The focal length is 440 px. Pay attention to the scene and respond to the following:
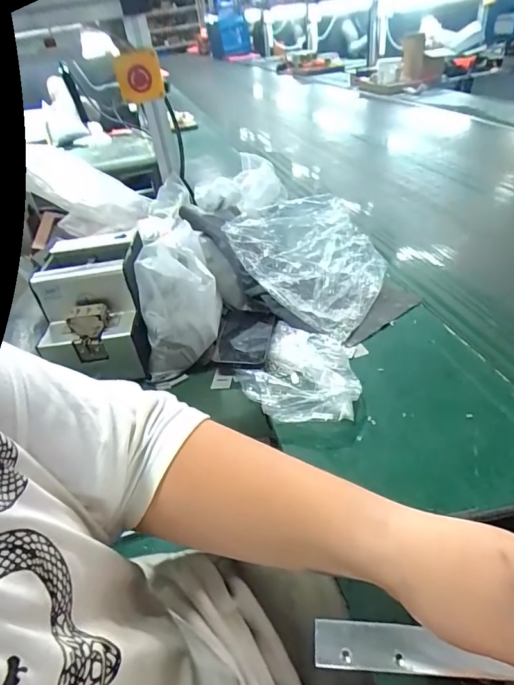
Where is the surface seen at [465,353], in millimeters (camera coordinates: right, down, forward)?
(280, 14, 587)

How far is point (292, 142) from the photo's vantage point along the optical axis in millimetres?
1955

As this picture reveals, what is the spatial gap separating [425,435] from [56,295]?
1.610 feet

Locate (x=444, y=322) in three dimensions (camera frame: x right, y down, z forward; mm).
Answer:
(276, -30, 643)

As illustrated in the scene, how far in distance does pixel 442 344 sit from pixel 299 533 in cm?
40.4

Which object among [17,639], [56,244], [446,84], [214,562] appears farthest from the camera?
[446,84]

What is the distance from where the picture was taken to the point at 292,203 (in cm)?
75.2

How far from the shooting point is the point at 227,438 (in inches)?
13.74

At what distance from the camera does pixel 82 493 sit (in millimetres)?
301

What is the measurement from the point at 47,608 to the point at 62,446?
98mm

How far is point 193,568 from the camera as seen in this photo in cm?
48.6

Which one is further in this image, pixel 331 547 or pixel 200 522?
pixel 200 522

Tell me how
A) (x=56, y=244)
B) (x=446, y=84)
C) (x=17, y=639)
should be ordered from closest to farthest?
(x=17, y=639) < (x=56, y=244) < (x=446, y=84)

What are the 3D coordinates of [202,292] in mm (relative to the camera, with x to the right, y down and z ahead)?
(-73, -67, 584)

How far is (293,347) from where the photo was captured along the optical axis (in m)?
0.601

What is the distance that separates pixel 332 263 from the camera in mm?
765

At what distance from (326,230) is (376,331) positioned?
21.1 cm

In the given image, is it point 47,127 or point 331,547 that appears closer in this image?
point 331,547

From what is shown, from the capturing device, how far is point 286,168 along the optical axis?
1.488 meters

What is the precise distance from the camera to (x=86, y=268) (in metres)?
0.578

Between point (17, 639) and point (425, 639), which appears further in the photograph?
point (425, 639)

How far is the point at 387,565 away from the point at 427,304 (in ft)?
1.643

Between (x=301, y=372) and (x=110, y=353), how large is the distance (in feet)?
0.830
